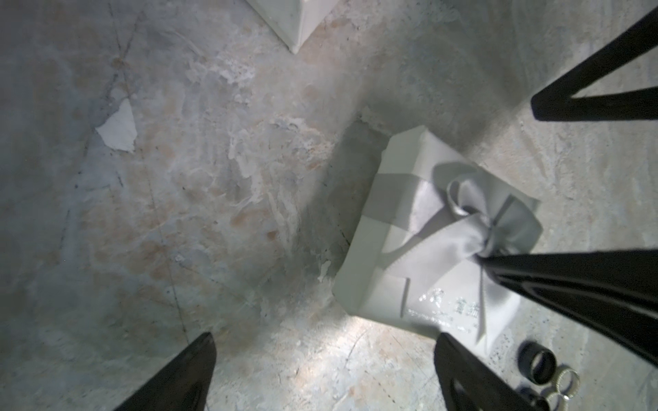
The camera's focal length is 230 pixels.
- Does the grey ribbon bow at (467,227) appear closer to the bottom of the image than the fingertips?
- No.
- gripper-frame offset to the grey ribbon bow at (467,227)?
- 6.2 cm right; 3.6 cm up; 2.4 cm forward.
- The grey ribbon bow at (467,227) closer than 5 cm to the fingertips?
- No.
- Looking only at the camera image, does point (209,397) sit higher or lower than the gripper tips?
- Lower.
